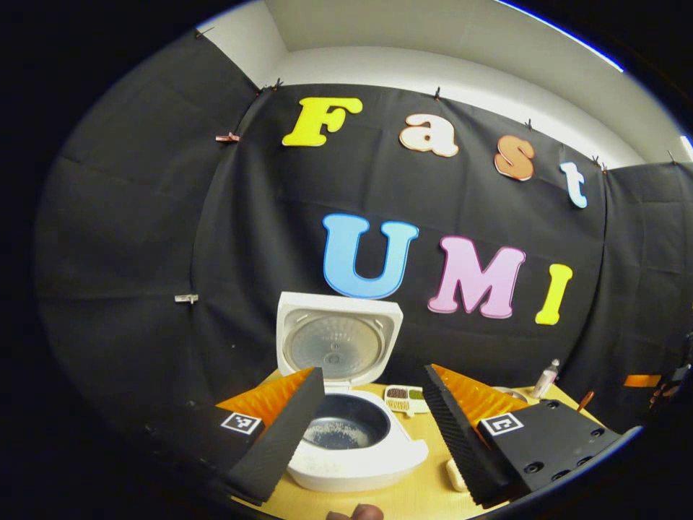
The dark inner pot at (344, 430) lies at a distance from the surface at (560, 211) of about 1.161 m.
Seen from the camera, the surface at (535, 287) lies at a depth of 0.671 m.
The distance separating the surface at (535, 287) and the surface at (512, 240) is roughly 0.242 m.
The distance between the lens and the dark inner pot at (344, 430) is 0.401 m.
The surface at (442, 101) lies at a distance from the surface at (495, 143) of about 0.326 m.
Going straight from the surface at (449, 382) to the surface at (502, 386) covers 0.980 m.
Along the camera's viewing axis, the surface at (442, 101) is 0.727 m out.
